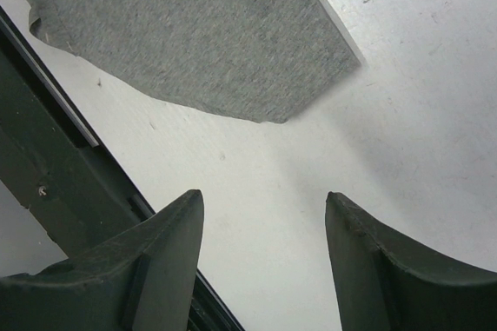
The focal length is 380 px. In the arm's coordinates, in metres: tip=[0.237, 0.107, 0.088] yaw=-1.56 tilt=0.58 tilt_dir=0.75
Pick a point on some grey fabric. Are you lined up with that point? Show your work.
Grey fabric: at (200, 21)
Spot straight below the gripper: (321, 130)
Gap right in the image ≈ -0.074 m
Gap up in the image ≈ 0.056 m
Image right, in the arm's axes = (cos(yaw), sin(yaw)) = (cos(-1.56), sin(-1.56)) = (0.011, -1.000)
Image up, in the arm's axes = (-sin(yaw), cos(yaw)) = (1.000, 0.011)
Move = gap right × image right + gap up × image up = -0.074 × (0.011, -1.000) + 0.056 × (1.000, 0.011) = (0.055, 0.075) m
Target = tip + move = (0.237, 0.107) + (0.055, 0.075) = (0.292, 0.182) m
Length of the move = √(0.055² + 0.075²) = 0.093 m
Lined up (within 0.02 m)? 0.093 ≥ 0.02, so no
